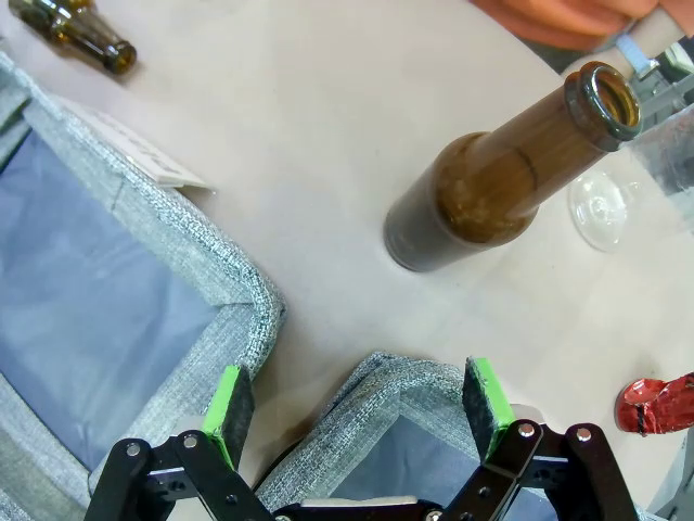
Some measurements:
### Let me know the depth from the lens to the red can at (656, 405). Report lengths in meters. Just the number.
0.243

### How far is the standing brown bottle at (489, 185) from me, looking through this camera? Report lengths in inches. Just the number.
6.1

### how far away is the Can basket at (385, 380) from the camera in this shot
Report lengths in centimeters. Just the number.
17.8

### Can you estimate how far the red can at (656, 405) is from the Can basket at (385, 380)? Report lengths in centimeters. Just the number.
25.8

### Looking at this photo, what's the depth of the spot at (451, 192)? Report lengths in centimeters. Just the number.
17.1

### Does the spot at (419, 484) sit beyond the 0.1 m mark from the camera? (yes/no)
Yes.

